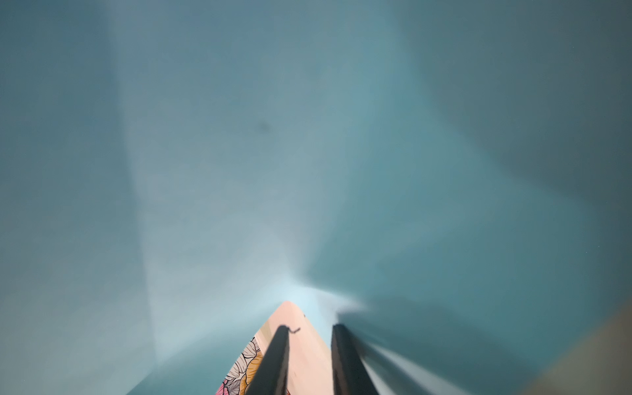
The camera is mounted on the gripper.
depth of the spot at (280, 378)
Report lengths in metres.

roughly 0.068 m

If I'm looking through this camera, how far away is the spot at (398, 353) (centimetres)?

roughly 8.7 cm

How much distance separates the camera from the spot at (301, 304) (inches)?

roughly 4.9 in

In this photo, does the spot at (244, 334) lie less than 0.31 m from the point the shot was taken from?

yes

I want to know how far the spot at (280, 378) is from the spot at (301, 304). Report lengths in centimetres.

roughly 5.7 cm

